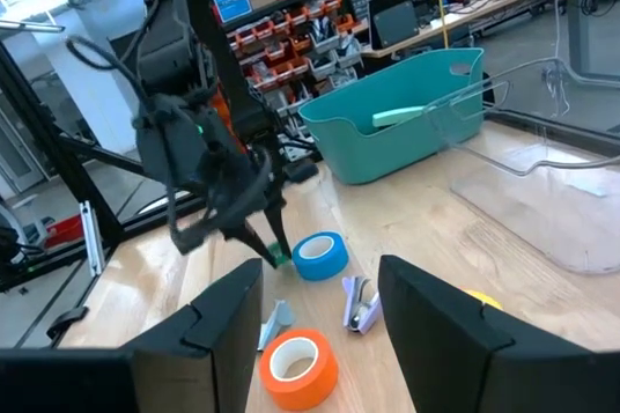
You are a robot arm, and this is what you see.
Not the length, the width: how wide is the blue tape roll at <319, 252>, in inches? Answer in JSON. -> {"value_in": 2.3}
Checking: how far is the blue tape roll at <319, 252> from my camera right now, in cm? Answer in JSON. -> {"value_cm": 45.2}
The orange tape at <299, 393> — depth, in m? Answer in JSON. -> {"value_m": 0.281}
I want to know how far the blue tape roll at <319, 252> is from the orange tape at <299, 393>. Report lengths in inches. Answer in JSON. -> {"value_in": 7.6}
